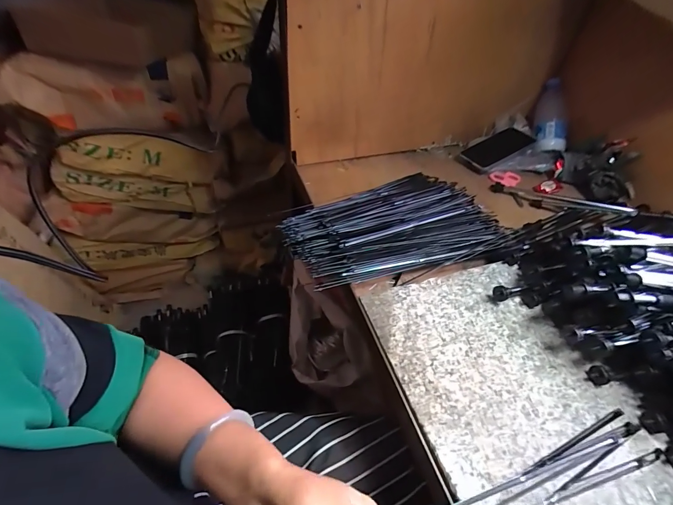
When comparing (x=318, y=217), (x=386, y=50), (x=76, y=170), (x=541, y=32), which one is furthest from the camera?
(x=76, y=170)

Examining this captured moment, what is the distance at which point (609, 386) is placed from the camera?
1.205 feet

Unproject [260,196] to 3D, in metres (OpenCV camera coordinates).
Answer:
(-0.292, -0.212, 1.300)

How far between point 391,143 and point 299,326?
0.50m

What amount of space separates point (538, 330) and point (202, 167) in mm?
1013

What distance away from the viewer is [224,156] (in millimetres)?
1147

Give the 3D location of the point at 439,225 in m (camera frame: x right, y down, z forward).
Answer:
(0.158, -0.041, 0.523)

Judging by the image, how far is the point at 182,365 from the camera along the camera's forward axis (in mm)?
358

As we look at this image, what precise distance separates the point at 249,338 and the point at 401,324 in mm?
685

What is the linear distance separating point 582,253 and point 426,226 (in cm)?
20.0

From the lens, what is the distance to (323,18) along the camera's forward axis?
48.0 cm

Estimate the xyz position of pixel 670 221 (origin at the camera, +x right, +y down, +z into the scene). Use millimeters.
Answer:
(517, -47, 527)

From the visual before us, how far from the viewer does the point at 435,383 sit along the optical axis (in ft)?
1.18

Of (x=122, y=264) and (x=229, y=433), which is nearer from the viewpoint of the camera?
(x=229, y=433)

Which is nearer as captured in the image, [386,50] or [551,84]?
[386,50]

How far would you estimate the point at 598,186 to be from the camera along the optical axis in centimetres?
63.2

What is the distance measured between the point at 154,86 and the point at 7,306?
0.89 m

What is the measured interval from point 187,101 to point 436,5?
28.09 inches

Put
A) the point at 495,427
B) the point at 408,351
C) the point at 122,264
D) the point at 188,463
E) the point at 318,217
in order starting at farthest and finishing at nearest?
the point at 122,264 → the point at 318,217 → the point at 408,351 → the point at 495,427 → the point at 188,463

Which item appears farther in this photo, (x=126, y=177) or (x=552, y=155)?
(x=126, y=177)

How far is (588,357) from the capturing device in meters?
0.39

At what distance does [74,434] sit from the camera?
0.23m

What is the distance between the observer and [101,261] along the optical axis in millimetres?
1292
